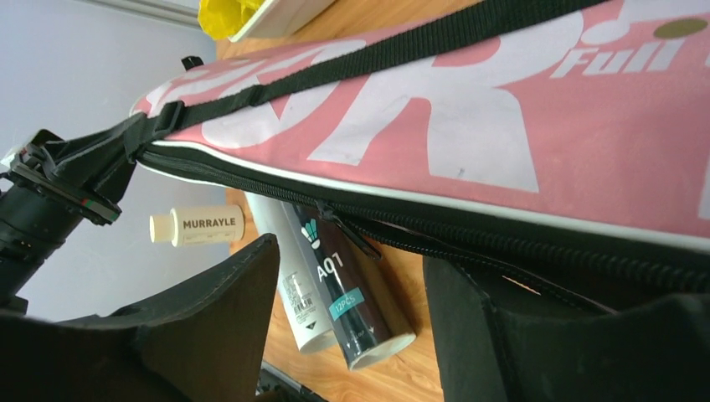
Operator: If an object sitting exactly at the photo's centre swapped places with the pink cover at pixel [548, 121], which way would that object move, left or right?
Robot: Right
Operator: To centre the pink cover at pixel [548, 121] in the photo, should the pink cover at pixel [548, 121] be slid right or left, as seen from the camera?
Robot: Left
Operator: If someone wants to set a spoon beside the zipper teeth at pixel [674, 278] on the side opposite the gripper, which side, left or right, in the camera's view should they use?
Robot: Right
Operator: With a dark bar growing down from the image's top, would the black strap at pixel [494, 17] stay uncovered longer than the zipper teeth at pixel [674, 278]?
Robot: No
